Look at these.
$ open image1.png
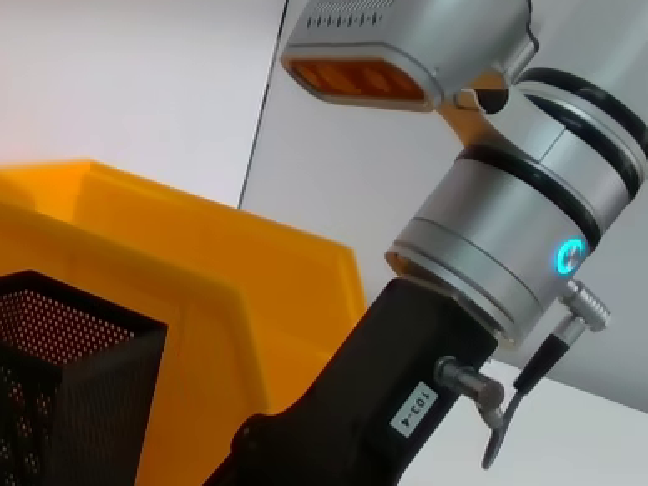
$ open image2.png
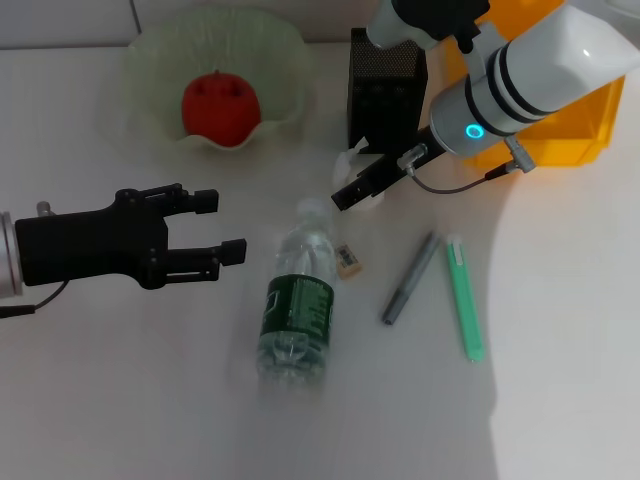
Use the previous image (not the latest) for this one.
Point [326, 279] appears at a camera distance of 56 cm.
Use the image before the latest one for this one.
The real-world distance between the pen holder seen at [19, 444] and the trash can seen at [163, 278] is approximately 12 cm.
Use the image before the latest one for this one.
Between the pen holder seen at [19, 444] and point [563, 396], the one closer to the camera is the pen holder seen at [19, 444].
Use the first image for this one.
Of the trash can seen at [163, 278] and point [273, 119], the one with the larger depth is point [273, 119].
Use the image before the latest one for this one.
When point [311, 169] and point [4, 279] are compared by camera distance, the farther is point [311, 169].
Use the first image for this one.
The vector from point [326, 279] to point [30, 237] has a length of 16 cm.
